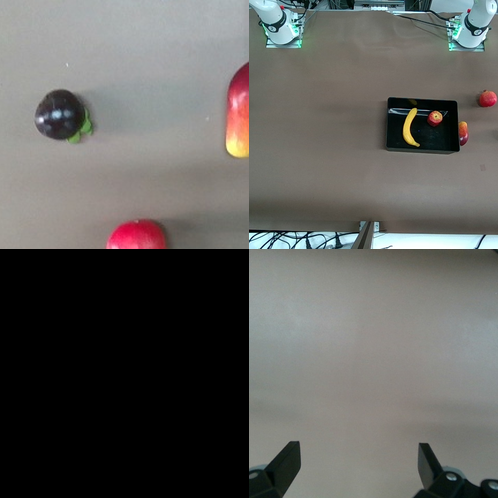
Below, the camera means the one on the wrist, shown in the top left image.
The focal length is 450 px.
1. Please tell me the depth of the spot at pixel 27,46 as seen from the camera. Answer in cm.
59.8 cm
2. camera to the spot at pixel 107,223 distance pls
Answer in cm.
61.5 cm
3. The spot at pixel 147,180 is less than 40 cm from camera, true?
nope
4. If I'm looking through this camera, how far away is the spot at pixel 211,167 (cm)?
57.9 cm
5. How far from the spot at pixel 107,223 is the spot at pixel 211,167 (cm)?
16.2 cm
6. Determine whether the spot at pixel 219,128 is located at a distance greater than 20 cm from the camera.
yep
